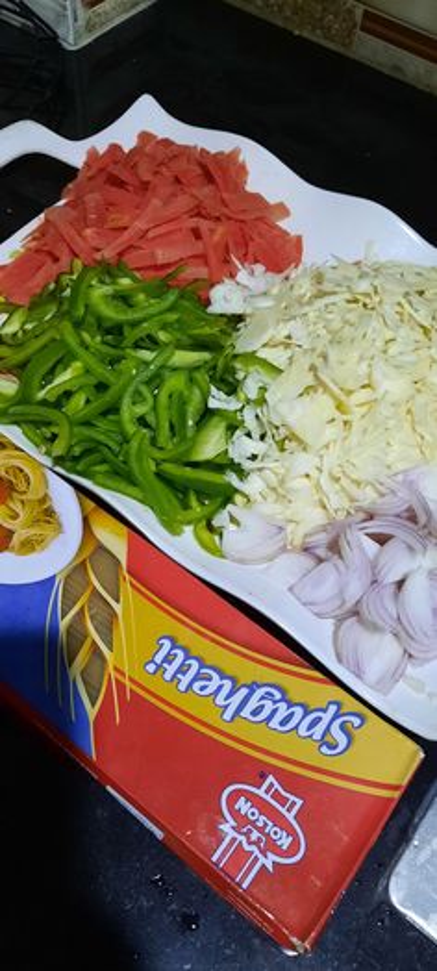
Ignore everything else; how wide is the sliced red onion near (337, 579) in centimeters? Write numbers in words. Answer: Two centimetres
i wonder if the sliced green pepper near (197, 479) is wider than 2 centimetres Answer: No
what is distance of the sliced red onion near (337, 579) to the camera
Measure in centimeters. Write numbers in words. Answer: Fifty-six centimetres
